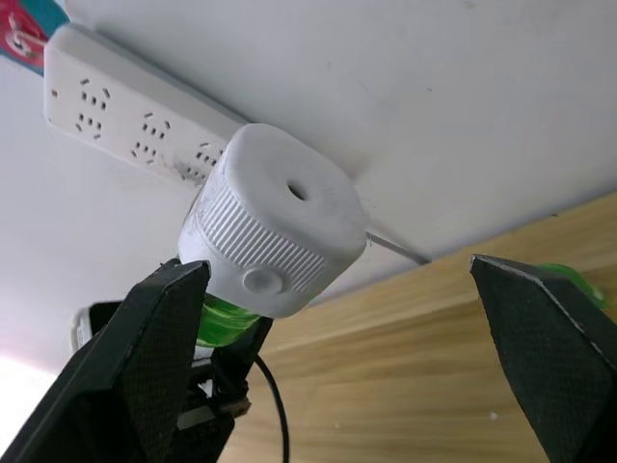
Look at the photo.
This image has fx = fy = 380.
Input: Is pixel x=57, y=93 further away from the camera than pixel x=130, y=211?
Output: No.
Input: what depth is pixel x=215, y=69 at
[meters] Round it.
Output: 0.24
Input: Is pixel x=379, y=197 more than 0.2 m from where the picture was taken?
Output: Yes.
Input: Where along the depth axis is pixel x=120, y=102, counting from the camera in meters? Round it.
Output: 0.24
